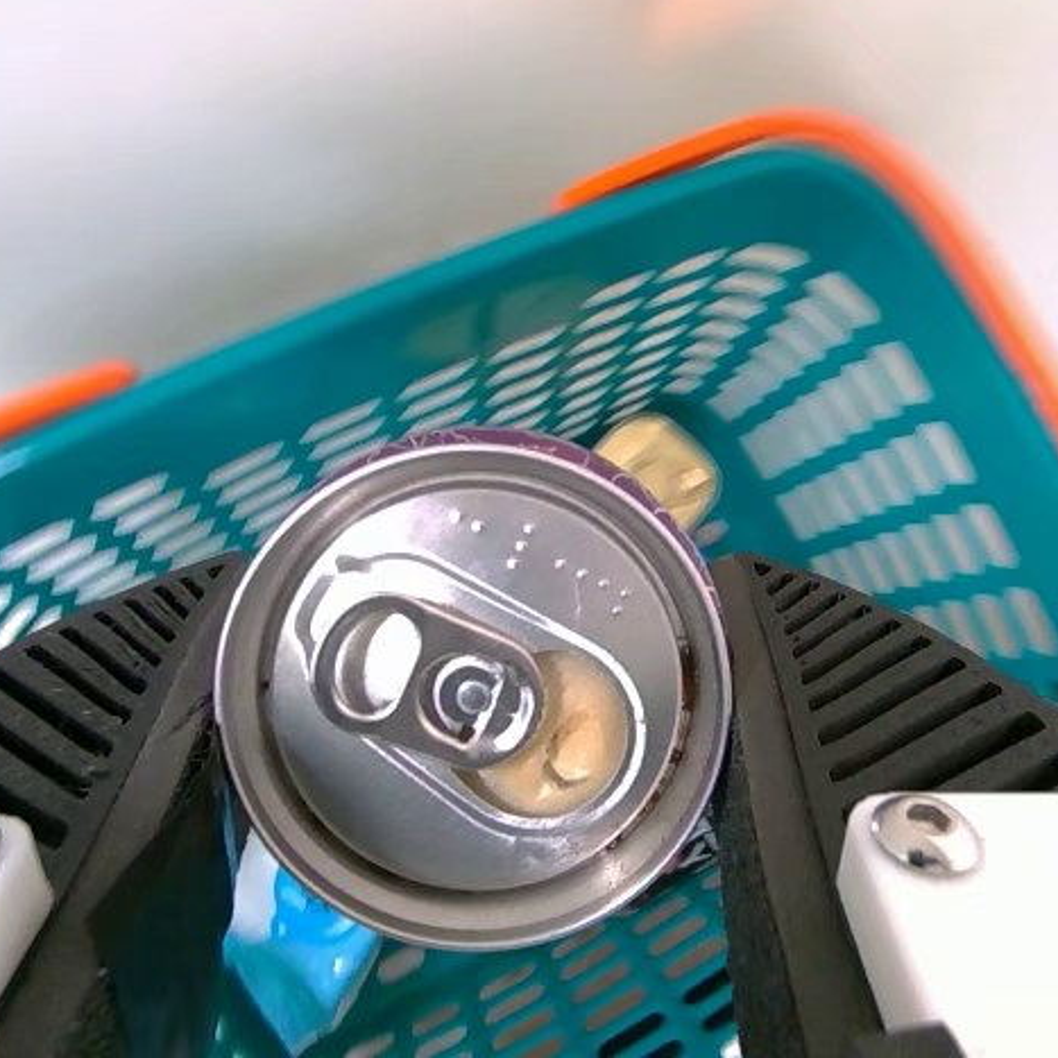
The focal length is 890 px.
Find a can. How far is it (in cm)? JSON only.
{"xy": [472, 696], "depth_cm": 9.7}
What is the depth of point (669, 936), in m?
0.334
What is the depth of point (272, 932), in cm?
33.3
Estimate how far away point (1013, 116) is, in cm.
40.4
